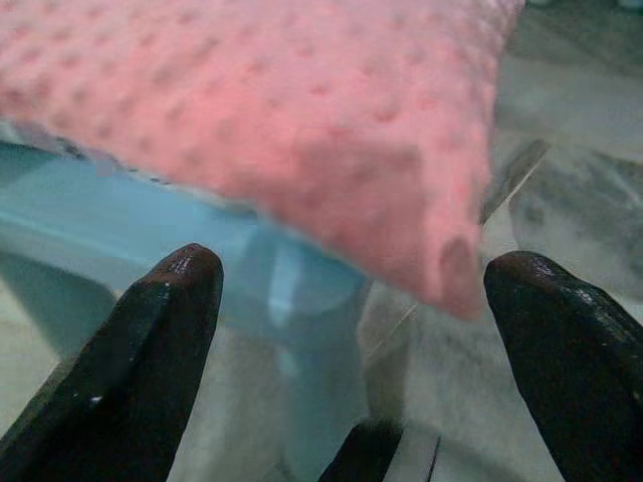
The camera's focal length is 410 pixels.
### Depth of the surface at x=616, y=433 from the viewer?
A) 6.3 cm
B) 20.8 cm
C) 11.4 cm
A) 6.3 cm

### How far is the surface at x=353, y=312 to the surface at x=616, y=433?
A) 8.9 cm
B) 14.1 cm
B) 14.1 cm

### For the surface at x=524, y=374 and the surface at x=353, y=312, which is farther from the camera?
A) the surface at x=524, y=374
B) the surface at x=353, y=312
B) the surface at x=353, y=312

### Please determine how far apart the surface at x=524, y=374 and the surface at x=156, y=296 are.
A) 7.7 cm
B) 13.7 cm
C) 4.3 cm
A) 7.7 cm

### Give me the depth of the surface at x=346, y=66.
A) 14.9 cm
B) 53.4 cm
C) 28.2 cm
A) 14.9 cm

